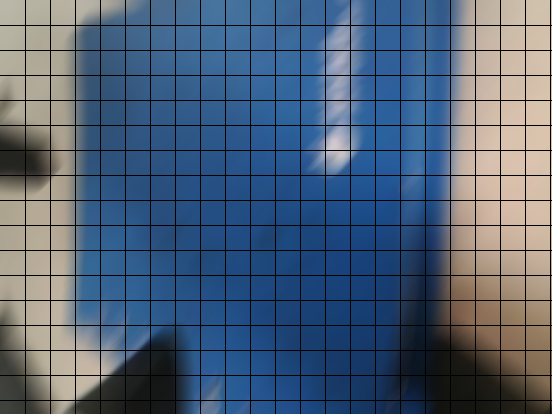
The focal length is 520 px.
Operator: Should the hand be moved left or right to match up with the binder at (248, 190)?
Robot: Left
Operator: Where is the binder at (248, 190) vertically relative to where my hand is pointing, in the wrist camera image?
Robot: Up: 1.2 inches
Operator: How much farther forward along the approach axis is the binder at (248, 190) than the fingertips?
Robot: 1.6 inches
